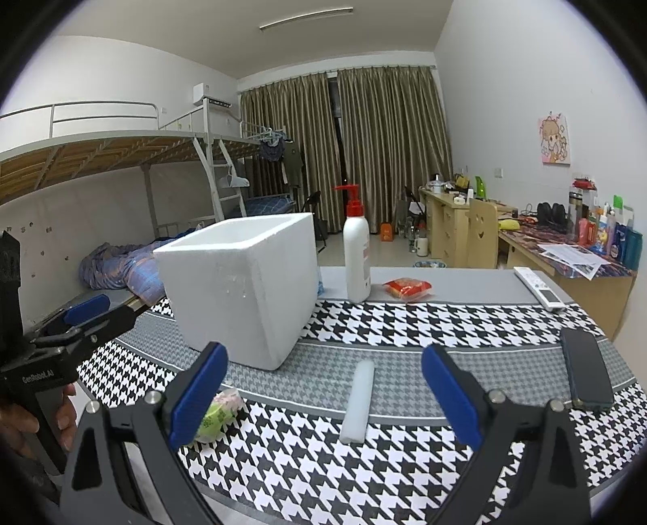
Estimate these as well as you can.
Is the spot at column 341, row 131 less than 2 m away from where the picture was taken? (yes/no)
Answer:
no
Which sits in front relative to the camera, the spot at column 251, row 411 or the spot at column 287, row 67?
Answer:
the spot at column 251, row 411
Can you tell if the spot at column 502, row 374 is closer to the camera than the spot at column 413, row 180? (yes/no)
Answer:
yes
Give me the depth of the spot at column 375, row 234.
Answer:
3.80 m
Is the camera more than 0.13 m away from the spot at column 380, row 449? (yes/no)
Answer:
yes
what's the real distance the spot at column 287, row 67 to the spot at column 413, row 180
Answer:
2.88 m
